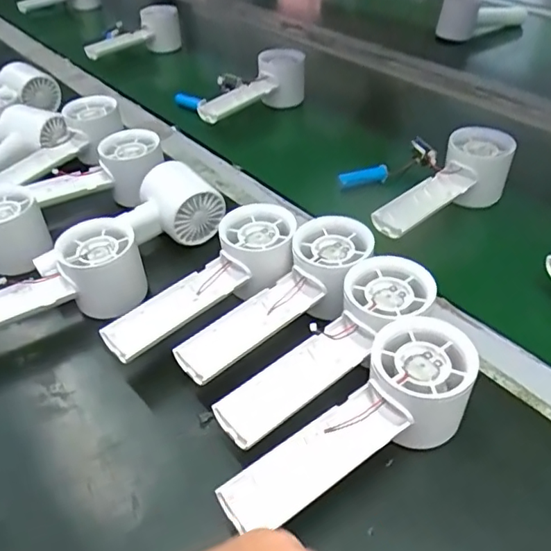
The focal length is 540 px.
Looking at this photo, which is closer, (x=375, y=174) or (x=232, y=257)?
(x=232, y=257)

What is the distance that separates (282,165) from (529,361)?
536mm

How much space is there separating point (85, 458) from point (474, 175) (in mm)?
387

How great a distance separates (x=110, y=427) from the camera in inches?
13.12

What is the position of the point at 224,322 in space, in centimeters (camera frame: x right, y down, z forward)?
(-3.5, 3.2, 36.7)

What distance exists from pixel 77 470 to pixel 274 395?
0.123m

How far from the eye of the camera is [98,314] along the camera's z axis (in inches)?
15.95

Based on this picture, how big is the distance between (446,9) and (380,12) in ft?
1.452

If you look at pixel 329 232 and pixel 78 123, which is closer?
pixel 329 232

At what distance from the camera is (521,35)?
0.886 m

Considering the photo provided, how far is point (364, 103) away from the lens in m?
1.482

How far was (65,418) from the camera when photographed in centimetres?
34.2

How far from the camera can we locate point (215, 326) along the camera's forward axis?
1.177 feet

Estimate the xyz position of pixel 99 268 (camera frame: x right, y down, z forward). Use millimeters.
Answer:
(-122, -5, 372)

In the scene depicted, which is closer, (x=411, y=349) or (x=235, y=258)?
(x=411, y=349)

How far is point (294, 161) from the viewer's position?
2.700 ft

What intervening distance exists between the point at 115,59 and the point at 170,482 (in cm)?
68.6

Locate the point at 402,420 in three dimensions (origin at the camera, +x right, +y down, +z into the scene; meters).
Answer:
(0.069, 0.079, 0.291)

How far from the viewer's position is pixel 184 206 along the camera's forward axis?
17.15 inches

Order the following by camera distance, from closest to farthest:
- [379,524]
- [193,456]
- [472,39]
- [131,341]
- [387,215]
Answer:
[379,524] → [193,456] → [131,341] → [387,215] → [472,39]

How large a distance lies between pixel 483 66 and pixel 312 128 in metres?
0.330

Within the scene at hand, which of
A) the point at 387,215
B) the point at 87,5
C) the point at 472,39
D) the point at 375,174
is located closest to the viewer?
the point at 387,215

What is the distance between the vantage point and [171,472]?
31.2 cm
